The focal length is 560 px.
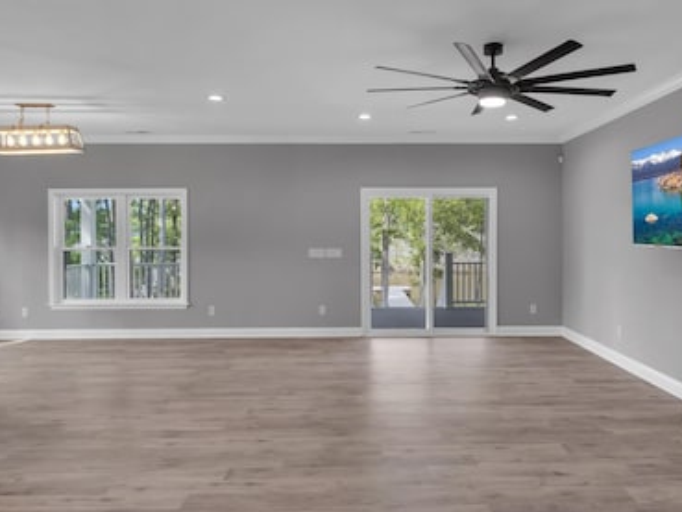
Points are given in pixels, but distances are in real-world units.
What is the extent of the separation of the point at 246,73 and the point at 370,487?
10.6ft

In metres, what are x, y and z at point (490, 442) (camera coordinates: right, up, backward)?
(1.01, -1.25, -3.77)

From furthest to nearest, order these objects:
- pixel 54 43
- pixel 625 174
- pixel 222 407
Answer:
pixel 625 174, pixel 222 407, pixel 54 43

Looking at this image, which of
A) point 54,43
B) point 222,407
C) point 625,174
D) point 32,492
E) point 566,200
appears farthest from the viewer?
point 566,200

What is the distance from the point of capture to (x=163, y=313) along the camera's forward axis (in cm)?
784

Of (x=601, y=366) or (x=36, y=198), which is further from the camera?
(x=36, y=198)

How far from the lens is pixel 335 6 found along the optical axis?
316 centimetres

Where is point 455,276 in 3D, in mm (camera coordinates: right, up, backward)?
(1644, -284, -7936)

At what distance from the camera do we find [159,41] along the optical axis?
12.6 ft

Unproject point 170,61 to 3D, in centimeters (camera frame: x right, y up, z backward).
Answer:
(-128, 148, -432)

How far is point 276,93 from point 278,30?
1.65 m

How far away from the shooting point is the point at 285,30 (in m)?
3.58

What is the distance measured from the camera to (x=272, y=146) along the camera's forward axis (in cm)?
771

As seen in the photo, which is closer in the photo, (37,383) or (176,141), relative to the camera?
(37,383)

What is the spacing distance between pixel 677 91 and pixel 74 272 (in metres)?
7.50

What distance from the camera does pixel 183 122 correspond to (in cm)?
673

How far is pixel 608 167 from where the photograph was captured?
597 cm

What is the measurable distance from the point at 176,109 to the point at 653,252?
16.3ft

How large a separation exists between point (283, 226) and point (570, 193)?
384cm

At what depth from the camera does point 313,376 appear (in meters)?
5.66

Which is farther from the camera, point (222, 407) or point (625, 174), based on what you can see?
point (625, 174)

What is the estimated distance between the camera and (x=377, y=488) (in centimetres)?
315

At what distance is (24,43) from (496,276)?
19.3 ft
